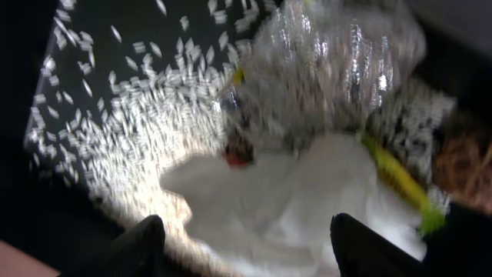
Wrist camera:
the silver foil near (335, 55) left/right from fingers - right: 4.5 centimeters
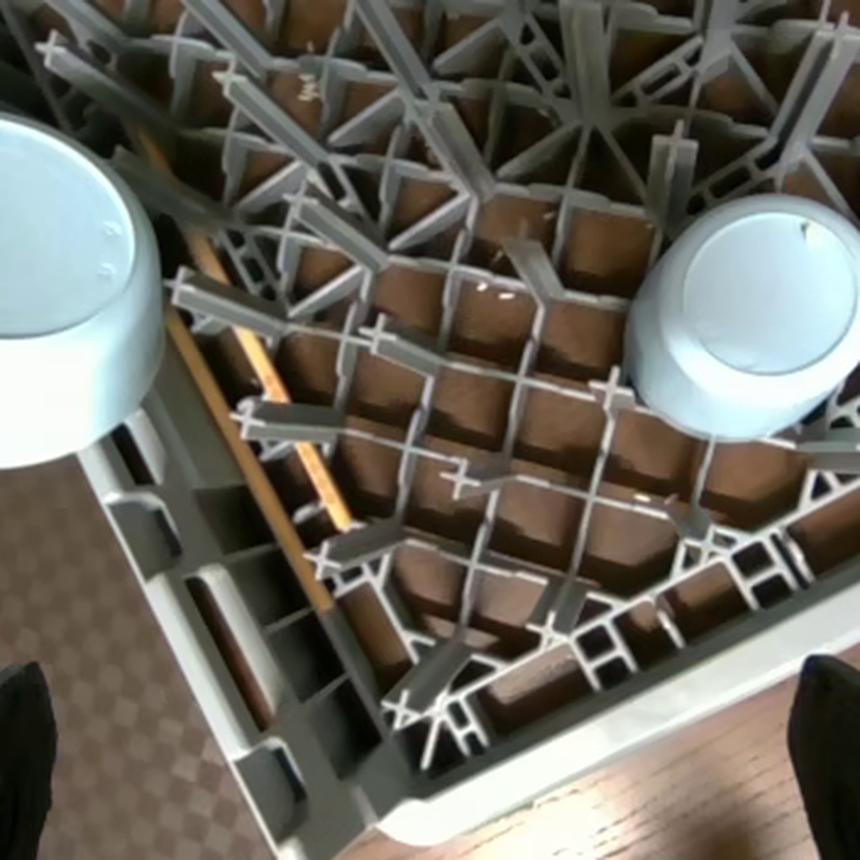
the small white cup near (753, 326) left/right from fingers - right: 8.5 centimeters
